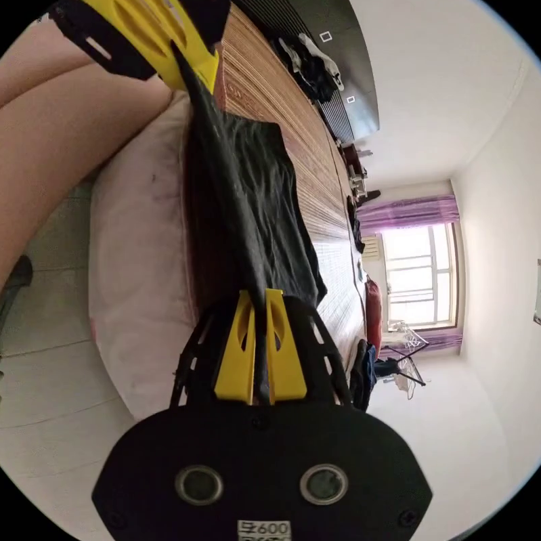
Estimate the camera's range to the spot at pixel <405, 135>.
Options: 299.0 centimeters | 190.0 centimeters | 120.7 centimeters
190.0 centimeters
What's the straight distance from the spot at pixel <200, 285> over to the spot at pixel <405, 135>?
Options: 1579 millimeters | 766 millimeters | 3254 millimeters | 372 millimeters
3254 millimeters
